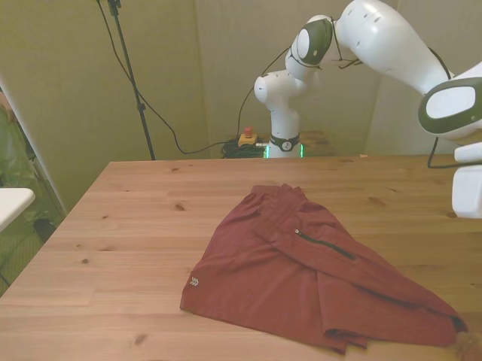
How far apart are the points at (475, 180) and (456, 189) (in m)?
0.030
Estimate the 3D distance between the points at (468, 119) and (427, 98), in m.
0.071
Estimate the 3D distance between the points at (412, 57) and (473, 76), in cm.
17.4
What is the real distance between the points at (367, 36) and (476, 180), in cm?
36.6
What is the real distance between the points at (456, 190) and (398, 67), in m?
0.318
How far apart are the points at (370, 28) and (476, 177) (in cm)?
37.0
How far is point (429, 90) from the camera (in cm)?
48.7
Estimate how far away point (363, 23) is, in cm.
60.2
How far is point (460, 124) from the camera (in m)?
0.445
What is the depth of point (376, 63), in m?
0.607
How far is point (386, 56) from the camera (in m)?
0.588
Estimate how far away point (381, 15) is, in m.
0.581
